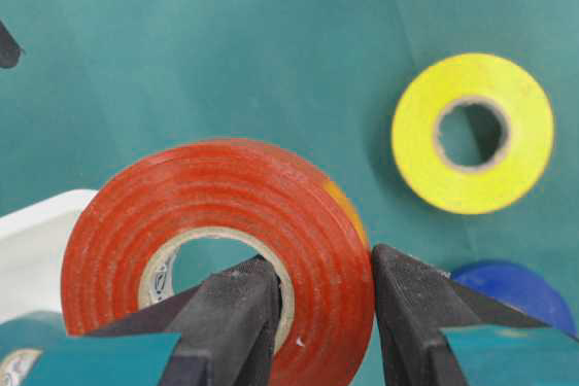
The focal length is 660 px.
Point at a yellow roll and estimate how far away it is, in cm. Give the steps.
Pixel: (490, 81)
Edges: (392, 133), (552, 133)
Size in the image = 552 - 392 = 160 px
Physical size ~ 7.5 cm
Depth = focal length * physical size / size in the image = 660 * 7.5 / 160 = 30.9 cm
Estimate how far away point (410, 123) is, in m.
0.317
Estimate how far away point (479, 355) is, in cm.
8.6
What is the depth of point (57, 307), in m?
0.371
